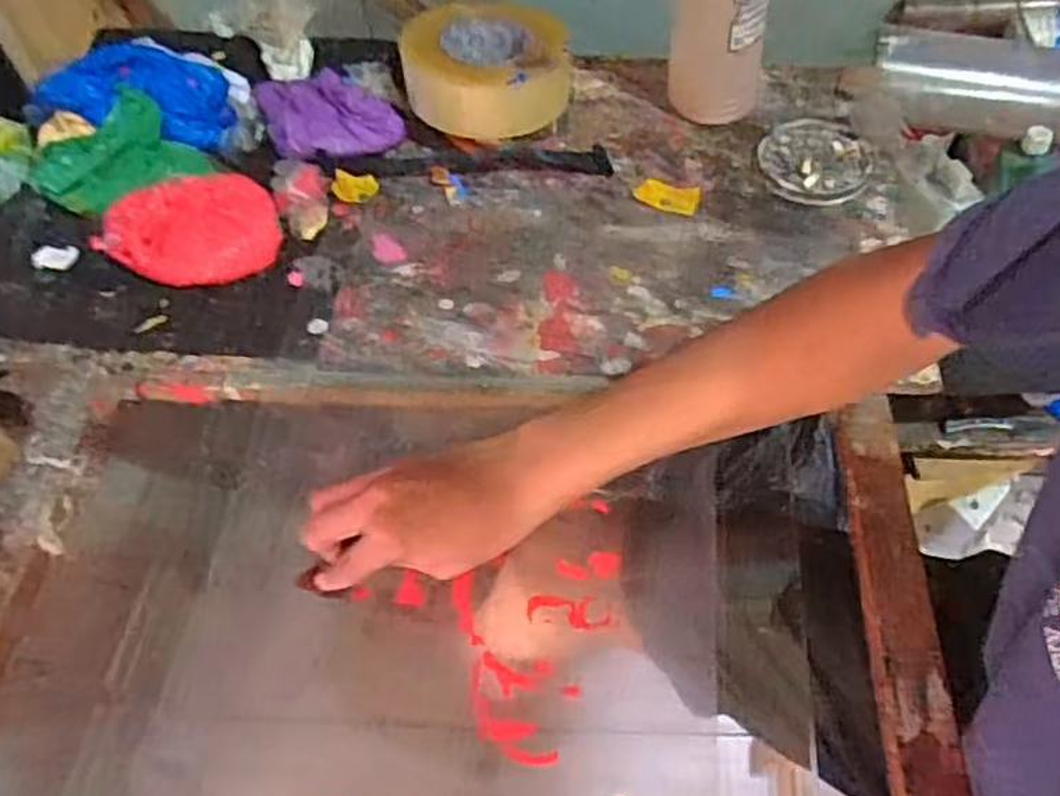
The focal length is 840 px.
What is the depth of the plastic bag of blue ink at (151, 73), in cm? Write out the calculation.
Edge pixels: (37, 82), (233, 127)
True span ≈ 17.0 cm
Span in the image = √((233 - 37)² + (127 - 82)²) = 201 px
Depth = focal length · true span / span in the image = 840 · 17.0 / 201 = 71.0 cm
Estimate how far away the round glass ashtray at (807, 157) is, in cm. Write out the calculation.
Edge pixels: (756, 161), (874, 161)
True span ≈ 10.5 cm
Span in the image = 874 - 756 = 118 px
Depth = focal length · true span / span in the image = 840 · 10.5 / 118 = 74.7 cm
